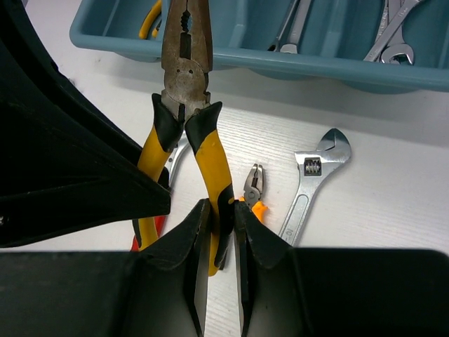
(1) If the yellow pliers at <183, 107> were perfectly sharp in this shot, would any blur on the silver wrench at <317, 164> come from it being behind the focus or in front of the focus?
1. behind the focus 2. in front of the focus
Solution: 1
(2) Measuring x from the photo's centre, increasing to the right, is the silver wrench at <317, 164>'s horizontal error positive or negative?
1. positive 2. negative
Solution: 1
(3) Scanning the image column by column from right to left, which do you reach first, the yellow pliers at <183, 107> or the silver wrench at <317, 164>?
1. the yellow pliers 2. the silver wrench
Solution: 2
(4) Once the picture is rotated 180 degrees, which would have the larger top-origin y pixel value, the yellow pliers at <183, 107> or the silver wrench at <317, 164>?
1. the yellow pliers 2. the silver wrench
Solution: 1
(5) Suppose a sound pulse were emitted from the camera. Which would it hit later, the silver wrench at <317, 164> or the yellow pliers at <183, 107>?
1. the silver wrench 2. the yellow pliers
Solution: 1
